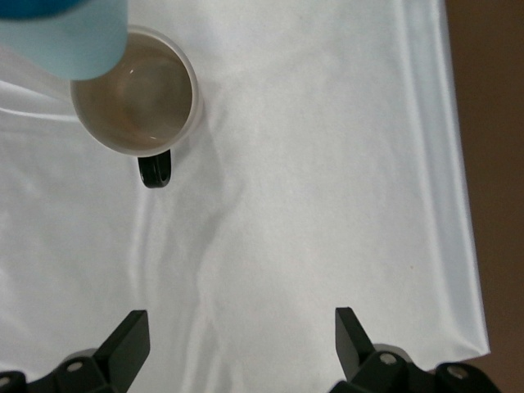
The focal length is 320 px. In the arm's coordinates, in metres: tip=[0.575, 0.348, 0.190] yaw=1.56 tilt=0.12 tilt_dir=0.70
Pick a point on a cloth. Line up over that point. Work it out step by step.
Cloth: at (313, 200)
Spot straight below the gripper: (238, 216)
Gap right in the picture ≈ 0.084 m
Gap up in the picture ≈ 0.016 m
Picture right, in the arm's axes = (cos(yaw), sin(yaw)) = (cos(1.56), sin(1.56)) = (0.011, 1.000)
Picture up, in the arm's axes = (-sin(yaw), cos(yaw)) = (-1.000, 0.011)
Move = gap right · picture right + gap up · picture up = 0.084 · (0.011, 1.000) + 0.016 · (-1.000, 0.011) = (-0.015, 0.084) m
New position = tip + move = (0.575, 0.348) + (-0.015, 0.084) = (0.560, 0.432) m
Distance to move = √((-0.015)² + 0.084²) = 0.085 m
Lined up to begin with (within 0.02 m)? 0.085 ≥ 0.02, so no
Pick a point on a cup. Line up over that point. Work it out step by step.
Cup: at (139, 108)
Spot straight below the gripper: (238, 216)
Gap right in the picture ≈ -0.095 m
Gap up in the picture ≈ 0.116 m
Picture right, in the arm's axes = (cos(yaw), sin(yaw)) = (cos(1.56), sin(1.56)) = (0.011, 1.000)
Picture up, in the arm's axes = (-sin(yaw), cos(yaw)) = (-1.000, 0.011)
Move = gap right · picture right + gap up · picture up = -0.095 · (0.011, 1.000) + 0.116 · (-1.000, 0.011) = (-0.117, -0.094) m
New position = tip + move = (0.575, 0.348) + (-0.117, -0.094) = (0.458, 0.254) m
Distance to move = √((-0.117)² + (-0.094)²) = 0.150 m
Lined up to begin with (within 0.02 m)? 0.150 ≥ 0.02, so no
